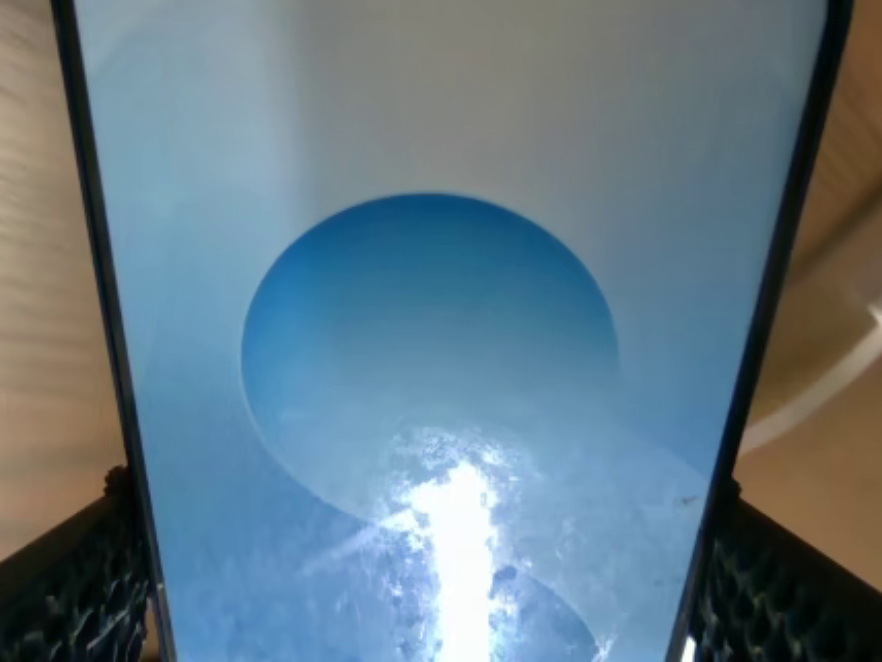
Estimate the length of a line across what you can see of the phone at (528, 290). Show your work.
Real size: about 7.6 cm
Edges: (102, 290), (777, 290)
Size in pixels = 777 - 102 = 675 px
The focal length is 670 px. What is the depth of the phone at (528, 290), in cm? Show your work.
Depth = focal length * real size / size in pixels = 670 * 7.6 / 675 = 7.5 cm
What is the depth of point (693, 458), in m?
0.082
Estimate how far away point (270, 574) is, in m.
0.090
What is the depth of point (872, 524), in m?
0.901
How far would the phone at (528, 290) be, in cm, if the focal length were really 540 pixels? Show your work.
Depth = focal length * real size / size in pixels = 540 * 7.6 / 675 = 6.1 cm
